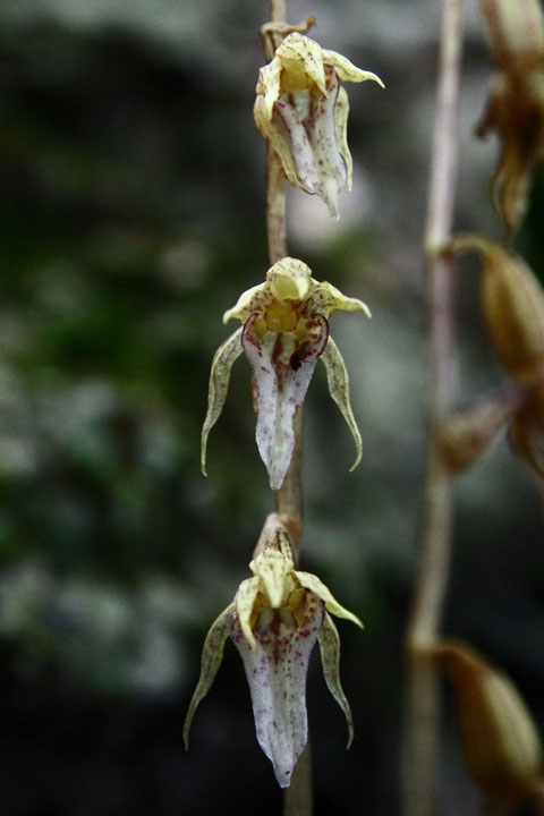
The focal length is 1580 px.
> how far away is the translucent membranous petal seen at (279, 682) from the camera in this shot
12.0 cm
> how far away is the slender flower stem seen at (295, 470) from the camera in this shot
12.6 cm
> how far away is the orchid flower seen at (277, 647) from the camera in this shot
12.1 cm
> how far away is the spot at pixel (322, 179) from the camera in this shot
12.4 cm
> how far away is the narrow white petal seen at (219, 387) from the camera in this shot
12.0 cm
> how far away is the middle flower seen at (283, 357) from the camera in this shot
12.3 cm
